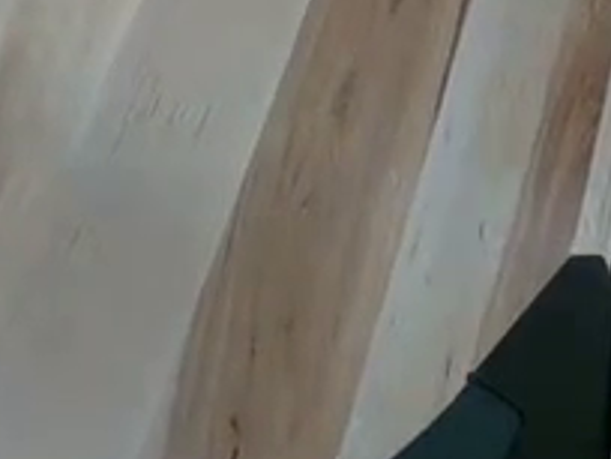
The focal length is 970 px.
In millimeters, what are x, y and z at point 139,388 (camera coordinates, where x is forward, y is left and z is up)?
(251, 37, -37)

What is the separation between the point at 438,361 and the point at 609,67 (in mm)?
96

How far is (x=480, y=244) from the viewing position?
9.95 inches

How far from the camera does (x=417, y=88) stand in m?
0.27

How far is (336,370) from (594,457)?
18.6 cm

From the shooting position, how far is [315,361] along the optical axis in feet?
0.81

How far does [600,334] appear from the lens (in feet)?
0.27

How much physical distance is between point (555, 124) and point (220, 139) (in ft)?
0.30

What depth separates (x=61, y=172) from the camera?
0.886 feet

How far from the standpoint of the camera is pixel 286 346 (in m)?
0.25

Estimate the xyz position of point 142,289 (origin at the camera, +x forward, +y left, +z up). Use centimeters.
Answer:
(25.8, 3.8, -1.4)

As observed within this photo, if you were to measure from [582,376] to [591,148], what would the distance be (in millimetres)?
195

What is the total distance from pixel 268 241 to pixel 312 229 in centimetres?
1.2

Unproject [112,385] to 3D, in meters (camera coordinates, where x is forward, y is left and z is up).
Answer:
(0.252, 0.044, -0.036)

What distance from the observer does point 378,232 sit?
10.11 inches

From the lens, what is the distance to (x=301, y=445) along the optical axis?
0.24 metres

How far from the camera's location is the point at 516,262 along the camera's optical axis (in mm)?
250
